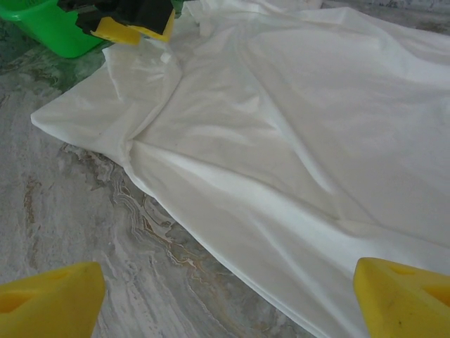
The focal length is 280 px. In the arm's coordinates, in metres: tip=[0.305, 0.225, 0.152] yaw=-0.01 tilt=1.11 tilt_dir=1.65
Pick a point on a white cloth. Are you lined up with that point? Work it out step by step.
White cloth: pixel (288, 134)
Going straight down, the gripper lands at: (260, 329)
Gap right in the image ≈ 0.046 m
Gap up in the image ≈ 0.180 m
Image right, in the arm's axes = (cos(yaw), sin(yaw)) = (cos(-0.01), sin(-0.01)) = (1.000, -0.010)
Image up, in the arm's axes = (-sin(yaw), cos(yaw)) = (0.010, 1.000)
Move = gap right × image right + gap up × image up = 0.046 × (1.000, -0.010) + 0.180 × (0.010, 1.000) = (0.048, 0.180) m
New position = tip + move = (0.305, 0.225) + (0.048, 0.180) = (0.353, 0.405) m
Length of the move = √(0.048² + 0.180²) = 0.186 m
Lined up (within 0.02 m)? 0.186 ≥ 0.02, so no
